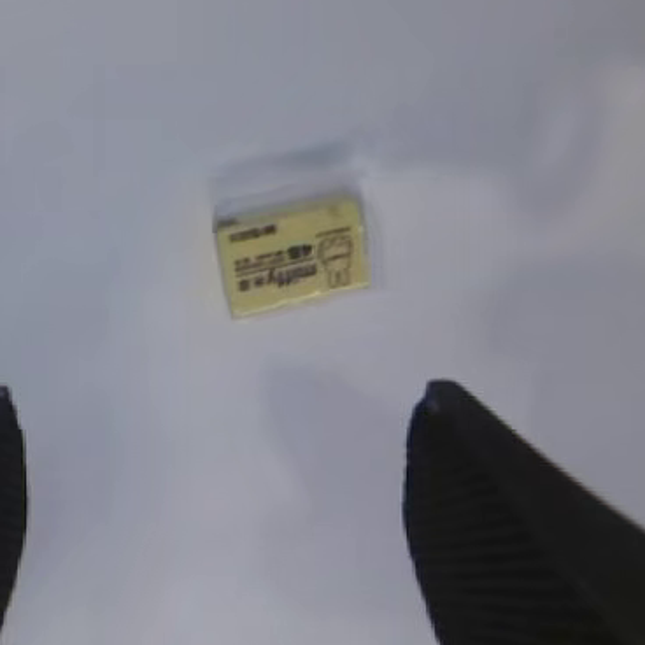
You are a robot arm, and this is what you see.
<question>Fingertips: closer than 5 cm to the yellow eraser @ (291, 255)?
[1] No
[2] Yes</question>
<answer>1</answer>
